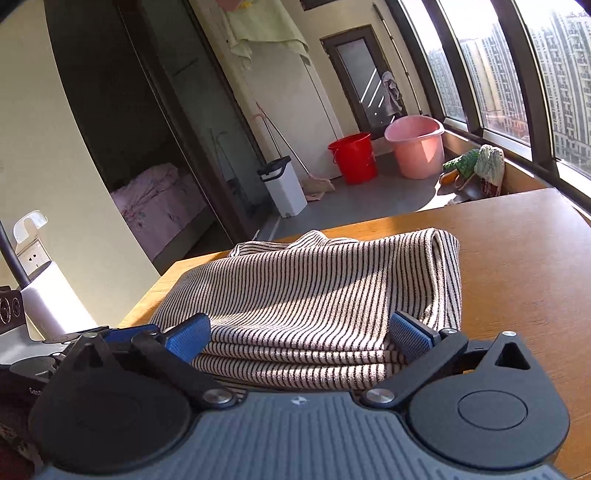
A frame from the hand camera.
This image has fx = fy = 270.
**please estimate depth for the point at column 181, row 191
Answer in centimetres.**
208.2 cm

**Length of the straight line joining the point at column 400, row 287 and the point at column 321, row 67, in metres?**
2.343 m

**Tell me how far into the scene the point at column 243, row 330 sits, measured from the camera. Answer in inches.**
6.7 in

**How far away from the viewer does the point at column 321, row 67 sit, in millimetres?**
1906 mm

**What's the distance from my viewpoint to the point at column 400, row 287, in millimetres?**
144 mm

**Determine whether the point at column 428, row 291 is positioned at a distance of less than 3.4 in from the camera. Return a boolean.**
false

